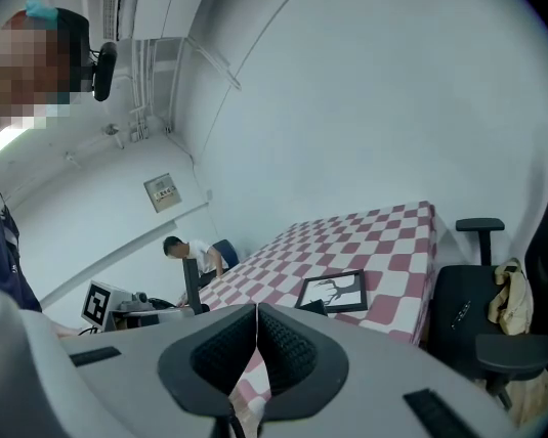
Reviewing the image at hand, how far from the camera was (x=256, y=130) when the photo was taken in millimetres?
1181

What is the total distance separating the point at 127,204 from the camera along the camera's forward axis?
5.868 ft

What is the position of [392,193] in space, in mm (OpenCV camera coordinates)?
(631, -138, 726)

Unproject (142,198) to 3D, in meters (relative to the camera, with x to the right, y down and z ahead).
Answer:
(-2.044, -0.362, 1.944)

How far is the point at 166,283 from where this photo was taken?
2.025m

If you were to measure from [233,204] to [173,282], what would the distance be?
164.7cm

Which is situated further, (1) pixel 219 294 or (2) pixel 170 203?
(2) pixel 170 203

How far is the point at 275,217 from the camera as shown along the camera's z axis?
1.548 m

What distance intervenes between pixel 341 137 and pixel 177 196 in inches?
97.40

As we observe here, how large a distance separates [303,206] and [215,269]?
4.119ft

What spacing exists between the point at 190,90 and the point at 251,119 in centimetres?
123.0

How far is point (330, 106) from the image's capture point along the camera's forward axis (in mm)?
740

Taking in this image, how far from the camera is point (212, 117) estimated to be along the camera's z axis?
4.839 ft

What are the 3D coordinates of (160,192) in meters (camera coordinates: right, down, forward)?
(-1.824, -0.449, 2.117)

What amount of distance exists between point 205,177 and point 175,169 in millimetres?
593

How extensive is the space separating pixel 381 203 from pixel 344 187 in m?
0.234

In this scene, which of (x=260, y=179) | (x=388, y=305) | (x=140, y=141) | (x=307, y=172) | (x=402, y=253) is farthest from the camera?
(x=140, y=141)

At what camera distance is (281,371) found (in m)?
0.067

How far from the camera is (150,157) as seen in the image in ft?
6.720

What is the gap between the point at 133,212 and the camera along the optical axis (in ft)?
6.031

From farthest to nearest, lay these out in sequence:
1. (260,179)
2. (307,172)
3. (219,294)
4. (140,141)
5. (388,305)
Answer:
1. (140,141)
2. (260,179)
3. (307,172)
4. (219,294)
5. (388,305)

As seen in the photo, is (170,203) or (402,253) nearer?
(402,253)
